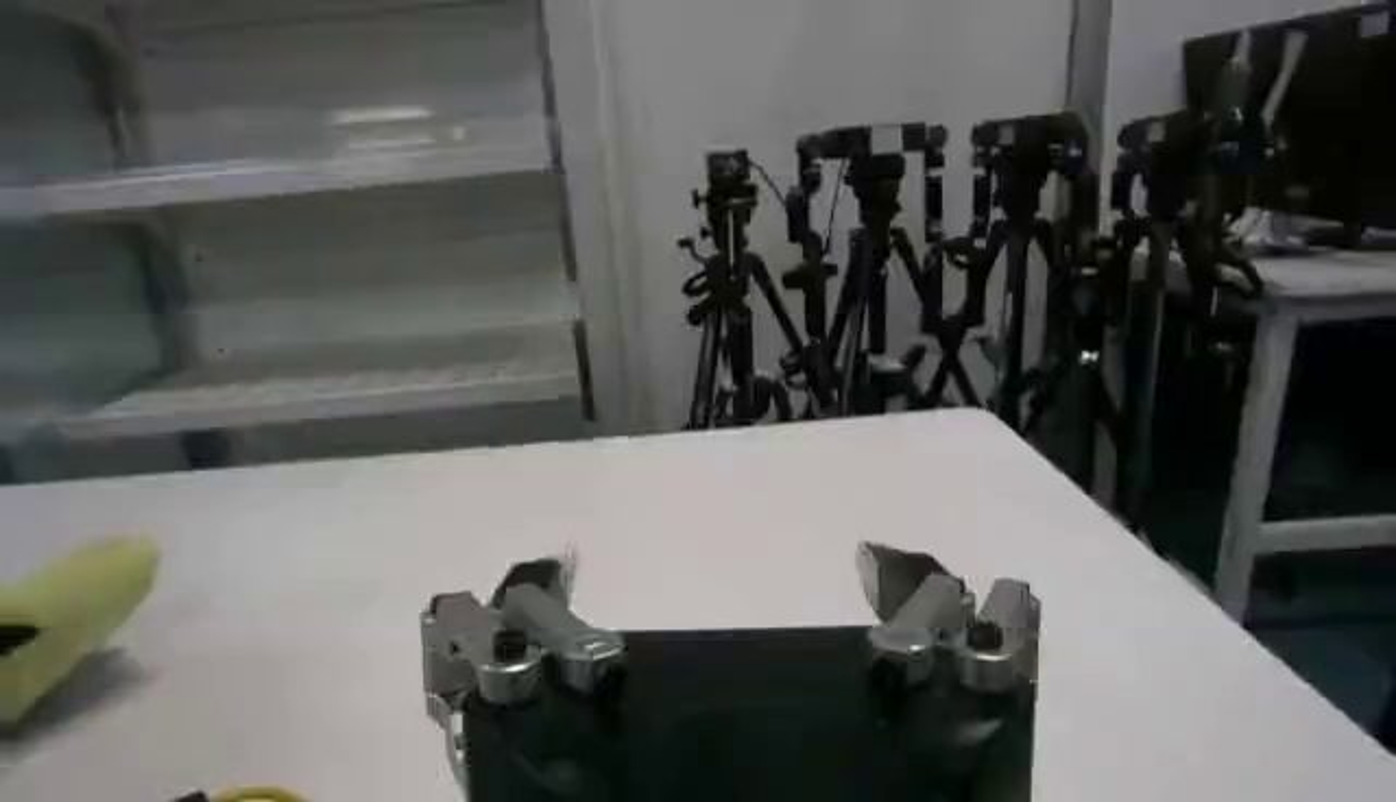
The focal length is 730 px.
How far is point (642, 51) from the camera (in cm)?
154.8
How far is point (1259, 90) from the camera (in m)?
1.356
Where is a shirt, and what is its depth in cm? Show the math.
Pixel: (66, 611)
Edges: (24, 575), (92, 652)
Size in the image = √((92 - 24)² + (652 - 575)²) = 103 px
Real size ≈ 5.4 cm
Depth = focal length · real size / size in the image = 730 · 5.4 / 103 = 38.3 cm
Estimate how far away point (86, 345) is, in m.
1.293
